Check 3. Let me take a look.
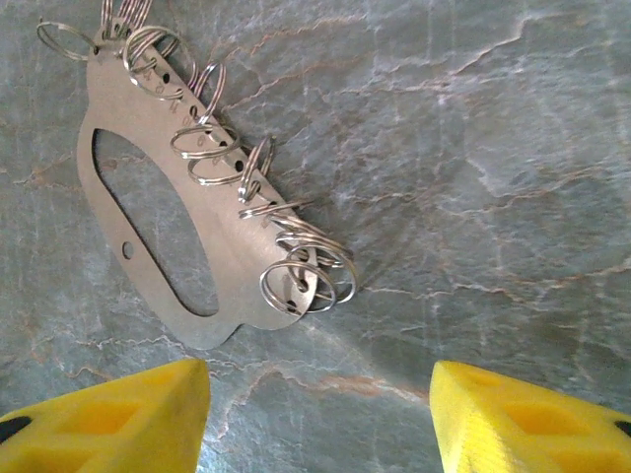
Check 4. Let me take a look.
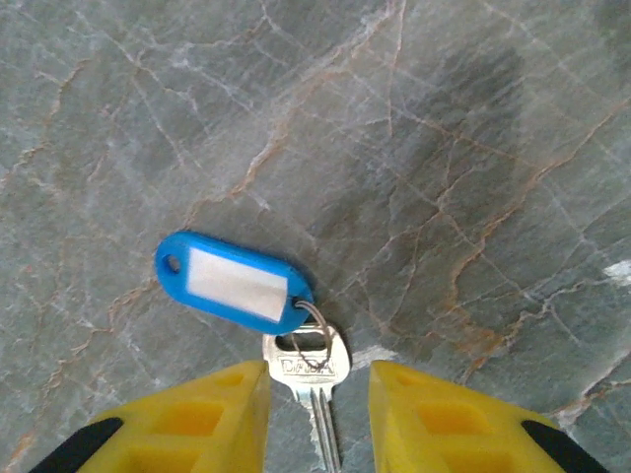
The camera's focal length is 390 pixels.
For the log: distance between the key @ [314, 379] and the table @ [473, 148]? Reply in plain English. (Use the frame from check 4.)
Between the key @ [314, 379] and the table @ [473, 148], the distance is 74 mm.
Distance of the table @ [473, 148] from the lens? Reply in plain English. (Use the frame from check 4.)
Along the camera's viewing axis, the table @ [473, 148] is 82 mm out.
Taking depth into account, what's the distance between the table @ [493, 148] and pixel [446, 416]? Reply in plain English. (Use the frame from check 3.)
The distance of the table @ [493, 148] from pixel [446, 416] is about 64 mm.
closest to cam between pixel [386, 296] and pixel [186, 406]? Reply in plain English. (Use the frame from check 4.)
Looking at pixel [386, 296] and pixel [186, 406], what sits nearer the lens is pixel [186, 406].
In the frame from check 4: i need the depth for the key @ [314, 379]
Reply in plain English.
Along the camera's viewing axis, the key @ [314, 379] is 109 mm out.
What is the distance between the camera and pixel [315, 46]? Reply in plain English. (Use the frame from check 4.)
The image puts pixel [315, 46] at a depth of 85 mm.
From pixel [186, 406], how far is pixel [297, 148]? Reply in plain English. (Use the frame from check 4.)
As the crow flies, pixel [186, 406] to pixel [297, 148] is 60 mm.
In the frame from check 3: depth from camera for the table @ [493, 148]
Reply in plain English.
The table @ [493, 148] sits 94 mm from the camera.
